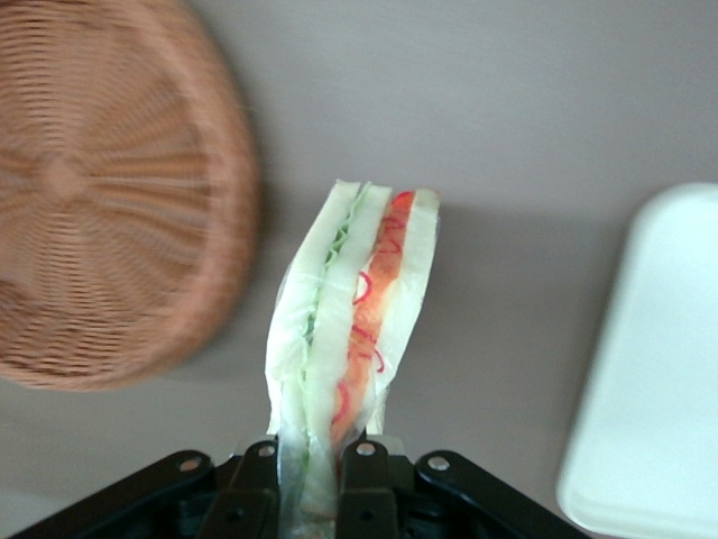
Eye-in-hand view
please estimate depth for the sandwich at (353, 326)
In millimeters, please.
136
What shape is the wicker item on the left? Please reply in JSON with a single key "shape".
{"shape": "round"}
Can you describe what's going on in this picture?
A black gripper is holding a sandwich in clear wrapping above a plain grey surface. A round woven wicker item lies to the left, and a pale tray-like object with rounded corners is partly visible on the right.
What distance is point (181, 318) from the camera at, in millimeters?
288
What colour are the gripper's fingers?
The gripper's fingers are black.
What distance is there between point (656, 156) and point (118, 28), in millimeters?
341
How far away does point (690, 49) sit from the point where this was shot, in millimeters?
248
